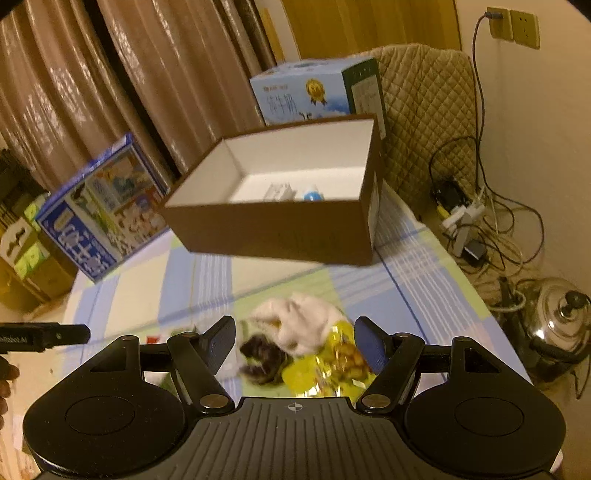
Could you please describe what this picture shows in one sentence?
A black robot gripper faces a table with a checked cloth, holding an open brown box and several small items, with a quilted chair and some cables behind it.
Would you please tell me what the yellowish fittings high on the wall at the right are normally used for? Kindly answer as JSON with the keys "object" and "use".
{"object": "wall socket", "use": "supplying electricity to plugged-in devices"}
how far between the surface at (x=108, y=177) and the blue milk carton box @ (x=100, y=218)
about 3.6 inches
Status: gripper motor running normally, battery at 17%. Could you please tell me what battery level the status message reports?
17%
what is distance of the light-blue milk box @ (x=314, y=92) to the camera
about 18.5 inches
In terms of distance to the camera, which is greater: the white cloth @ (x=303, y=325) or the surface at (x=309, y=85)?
the surface at (x=309, y=85)
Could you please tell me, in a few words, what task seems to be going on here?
Probably sorting items into a box
